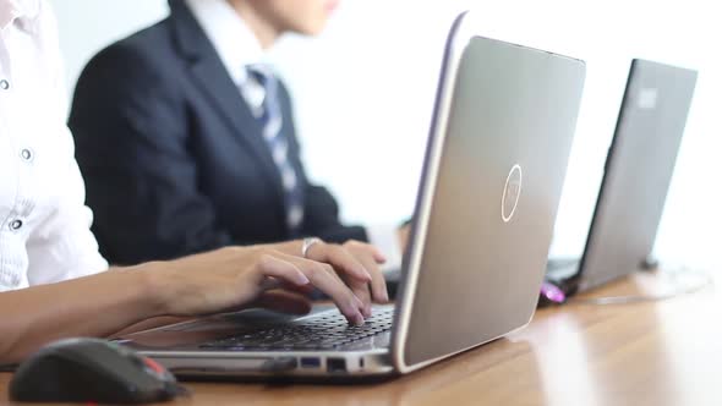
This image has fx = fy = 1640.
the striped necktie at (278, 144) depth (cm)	234
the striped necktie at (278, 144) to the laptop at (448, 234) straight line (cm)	121
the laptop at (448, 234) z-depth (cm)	115
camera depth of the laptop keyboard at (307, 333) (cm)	127
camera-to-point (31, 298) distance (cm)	129
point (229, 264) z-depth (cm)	133
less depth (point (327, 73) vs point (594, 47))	point (594, 47)
